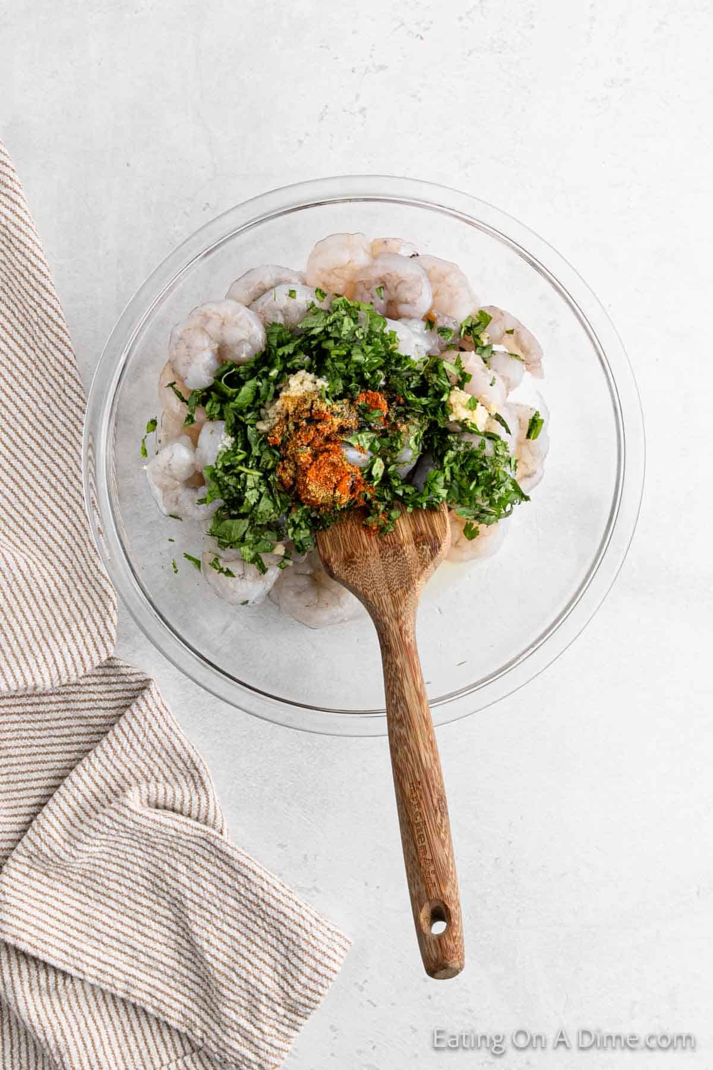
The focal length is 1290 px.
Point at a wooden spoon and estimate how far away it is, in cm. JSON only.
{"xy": [407, 708], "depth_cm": 54.6}
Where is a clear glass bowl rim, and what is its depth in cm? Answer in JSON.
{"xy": [472, 219], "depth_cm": 61.4}
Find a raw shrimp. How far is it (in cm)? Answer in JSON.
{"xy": [214, 340], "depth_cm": 53.4}
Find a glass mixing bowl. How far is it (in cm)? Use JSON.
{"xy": [457, 600], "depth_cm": 61.7}
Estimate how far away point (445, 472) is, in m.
0.53
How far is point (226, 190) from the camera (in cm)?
62.8
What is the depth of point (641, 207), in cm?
64.1
